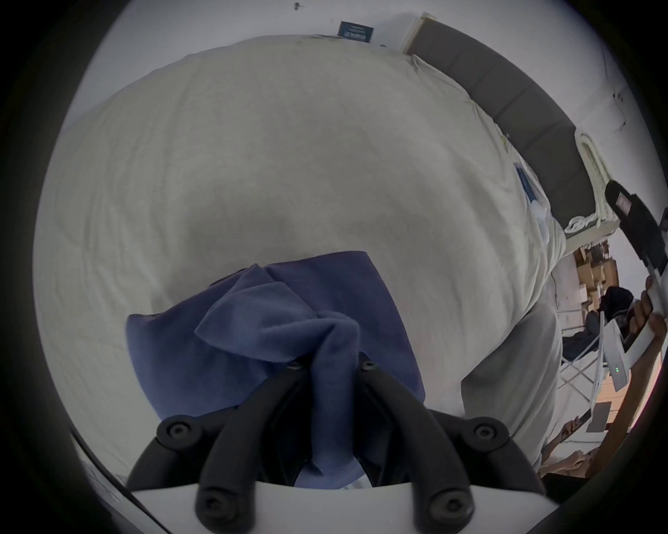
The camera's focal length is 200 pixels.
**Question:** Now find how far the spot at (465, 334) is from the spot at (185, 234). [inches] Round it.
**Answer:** The distance is about 13 in.

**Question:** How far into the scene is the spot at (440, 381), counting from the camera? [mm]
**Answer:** 186 mm, roughly.

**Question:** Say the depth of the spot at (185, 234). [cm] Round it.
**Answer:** About 16 cm from the camera.

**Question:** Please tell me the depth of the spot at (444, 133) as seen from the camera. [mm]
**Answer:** Somewhere near 315 mm.

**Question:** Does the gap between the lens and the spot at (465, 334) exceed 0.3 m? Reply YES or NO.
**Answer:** NO

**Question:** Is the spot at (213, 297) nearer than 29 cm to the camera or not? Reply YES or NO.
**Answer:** YES

